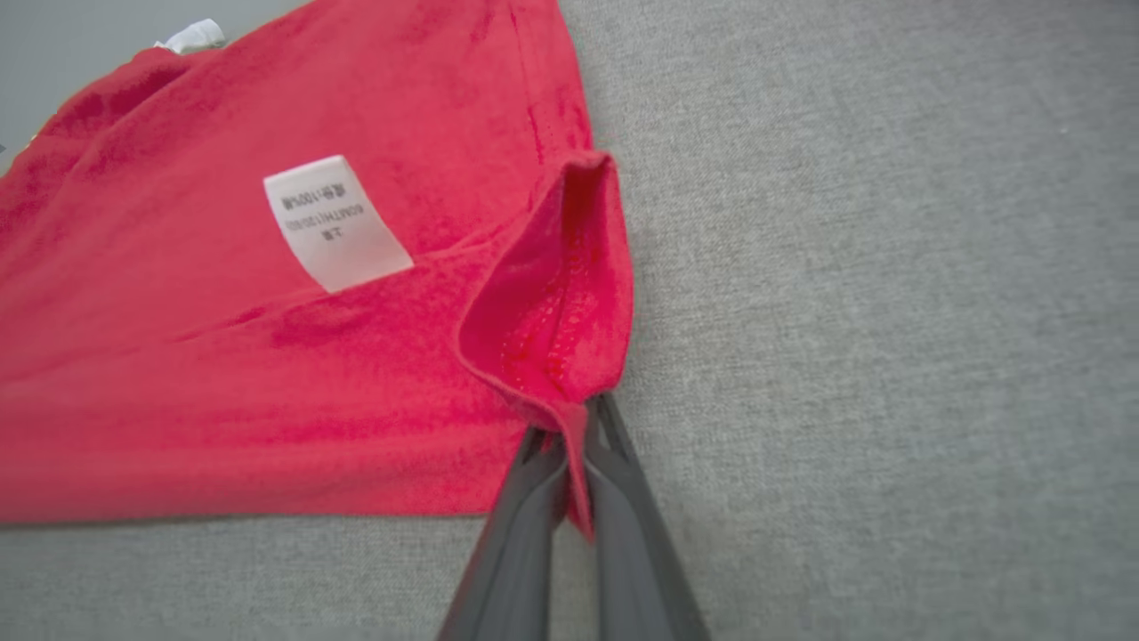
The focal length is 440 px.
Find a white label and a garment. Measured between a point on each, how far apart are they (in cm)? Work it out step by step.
White label: pixel (342, 241), depth ≈ 11.2 cm
Garment: pixel (219, 390), depth ≈ 12.5 cm
Offset across the image ≈ 5.8 cm
Depth offset = 12.5 − 11.2 = 1.3 cm
Straight-line distance = √(offset across the image² + depth offset²) = √(5.8² + 1.3²) = 5.9 cm
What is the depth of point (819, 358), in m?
0.094
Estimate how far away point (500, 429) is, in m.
0.104
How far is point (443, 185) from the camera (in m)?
0.137
